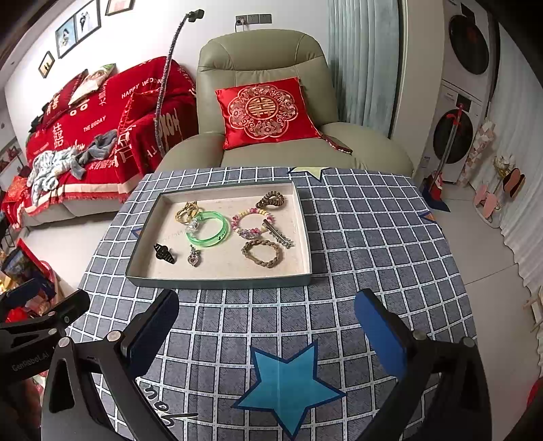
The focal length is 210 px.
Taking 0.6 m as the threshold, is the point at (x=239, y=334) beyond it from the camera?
no
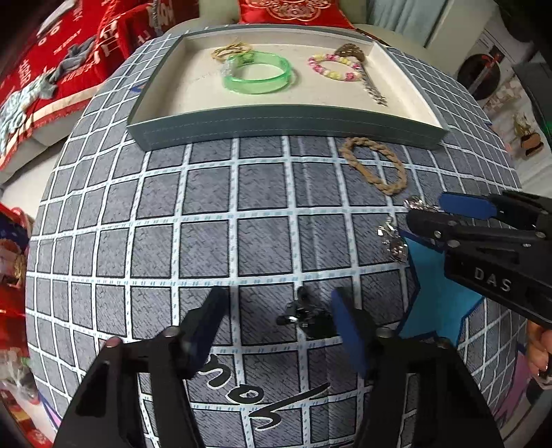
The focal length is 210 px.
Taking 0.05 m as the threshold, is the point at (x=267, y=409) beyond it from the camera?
yes
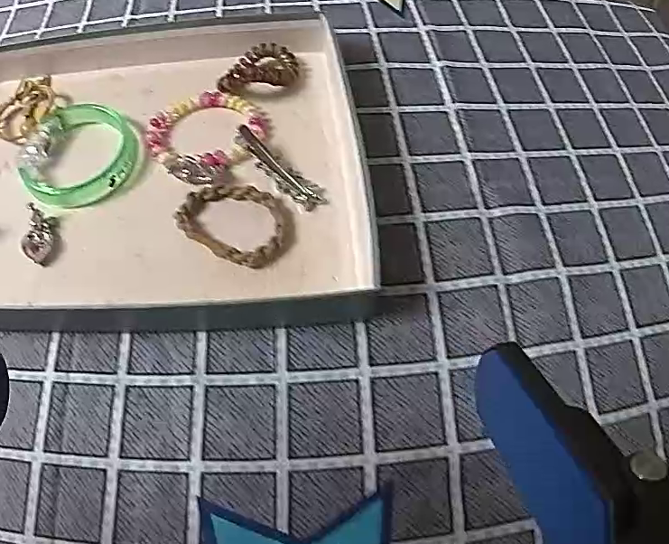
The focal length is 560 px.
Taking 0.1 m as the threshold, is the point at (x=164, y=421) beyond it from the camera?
yes
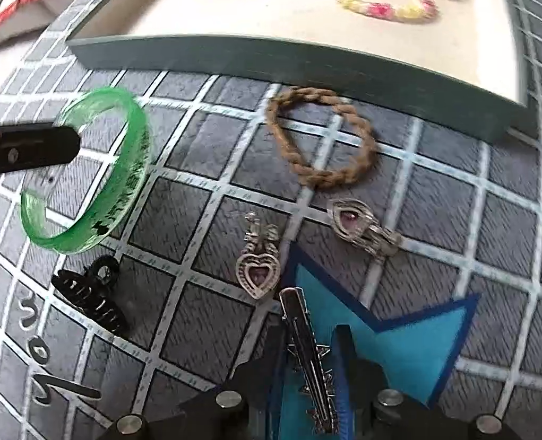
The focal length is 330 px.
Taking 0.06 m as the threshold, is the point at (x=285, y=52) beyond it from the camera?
yes
